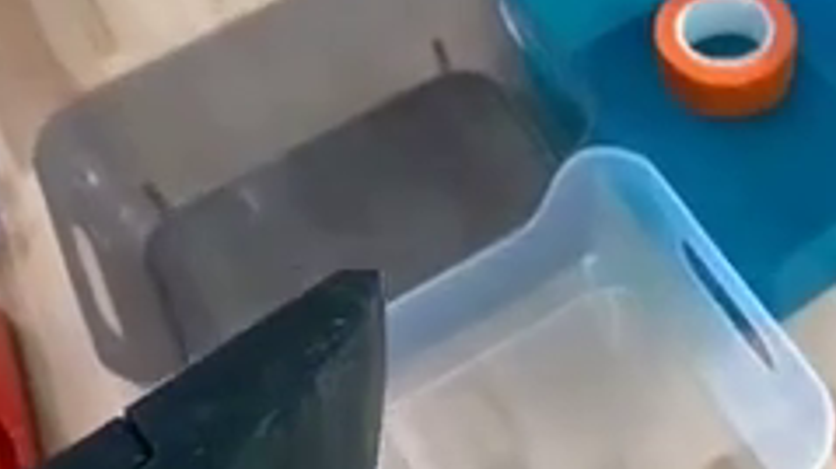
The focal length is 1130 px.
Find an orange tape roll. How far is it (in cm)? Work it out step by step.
Location: (722, 22)
Endpoints: (655, 49), (795, 49)
Apparent span = 795 − 655 = 140 px
Physical span ≈ 6.1 cm
Depth = focal length × physical span ÷ apparent span = 1130 × 6.1 ÷ 140 = 49.2 cm
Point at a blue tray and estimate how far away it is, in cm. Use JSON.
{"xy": [816, 183], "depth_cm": 47.8}
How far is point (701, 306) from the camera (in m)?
0.448
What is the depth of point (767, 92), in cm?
49.4
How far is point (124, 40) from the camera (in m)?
0.588
